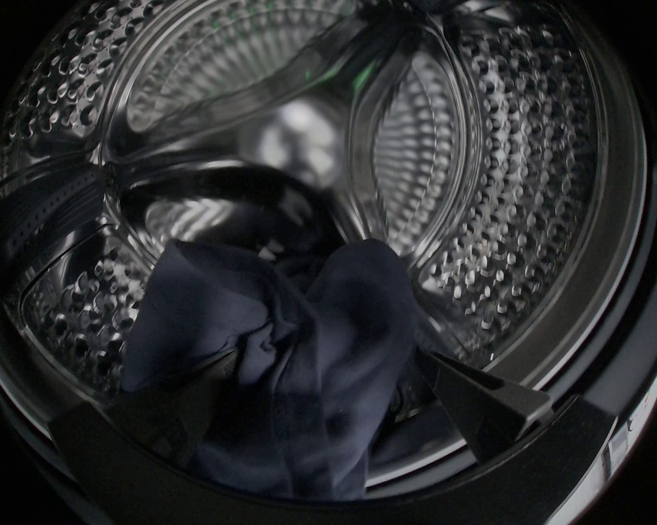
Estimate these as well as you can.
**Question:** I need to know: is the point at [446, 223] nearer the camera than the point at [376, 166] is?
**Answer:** no

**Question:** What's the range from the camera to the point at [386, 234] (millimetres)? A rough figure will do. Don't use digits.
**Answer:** two hundred thirty-four millimetres

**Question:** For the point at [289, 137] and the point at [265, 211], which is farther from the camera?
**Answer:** the point at [265, 211]

